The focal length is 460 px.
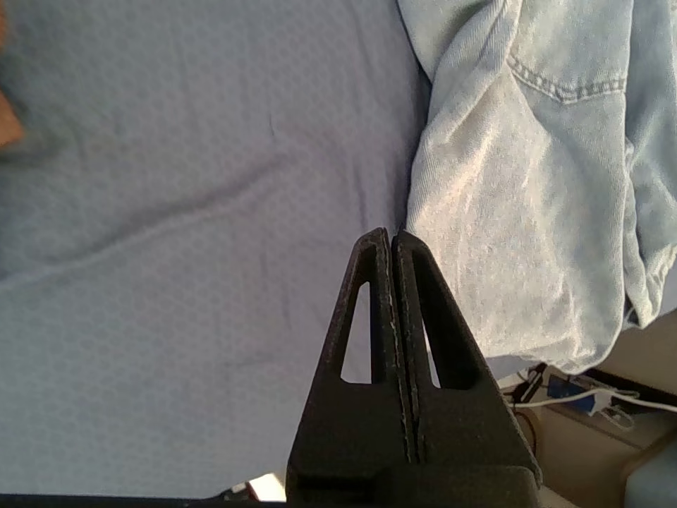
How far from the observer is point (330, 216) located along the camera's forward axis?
0.942ft

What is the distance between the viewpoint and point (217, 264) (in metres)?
0.255

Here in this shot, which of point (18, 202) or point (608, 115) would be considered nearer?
point (18, 202)

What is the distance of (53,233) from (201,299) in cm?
7.7

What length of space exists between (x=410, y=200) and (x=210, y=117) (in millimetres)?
131

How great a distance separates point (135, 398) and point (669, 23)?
1.515 feet

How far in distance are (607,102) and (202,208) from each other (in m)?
0.304

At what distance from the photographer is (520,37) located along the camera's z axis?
0.333 m

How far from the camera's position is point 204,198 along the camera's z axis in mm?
246

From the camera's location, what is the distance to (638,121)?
0.378 metres

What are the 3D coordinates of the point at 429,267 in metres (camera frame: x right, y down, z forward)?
(0.023, 0.003, 0.114)

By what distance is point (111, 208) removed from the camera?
8.82 inches

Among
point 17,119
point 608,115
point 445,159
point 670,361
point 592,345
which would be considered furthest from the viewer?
point 670,361

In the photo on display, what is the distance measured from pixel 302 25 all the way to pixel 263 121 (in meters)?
0.061

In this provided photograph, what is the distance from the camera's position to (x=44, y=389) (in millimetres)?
220

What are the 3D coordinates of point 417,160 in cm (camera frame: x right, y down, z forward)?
(5.1, -6.0, 29.3)

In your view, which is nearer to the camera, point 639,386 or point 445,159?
point 445,159

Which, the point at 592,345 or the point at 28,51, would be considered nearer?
the point at 28,51

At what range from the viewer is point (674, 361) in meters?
1.037

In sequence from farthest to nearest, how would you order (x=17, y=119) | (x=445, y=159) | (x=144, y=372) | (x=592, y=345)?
(x=592, y=345) → (x=445, y=159) → (x=144, y=372) → (x=17, y=119)

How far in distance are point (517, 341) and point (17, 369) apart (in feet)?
1.014

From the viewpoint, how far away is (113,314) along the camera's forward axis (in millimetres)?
230

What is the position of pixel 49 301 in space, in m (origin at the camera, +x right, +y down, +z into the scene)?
(-0.135, 0.022, 0.215)
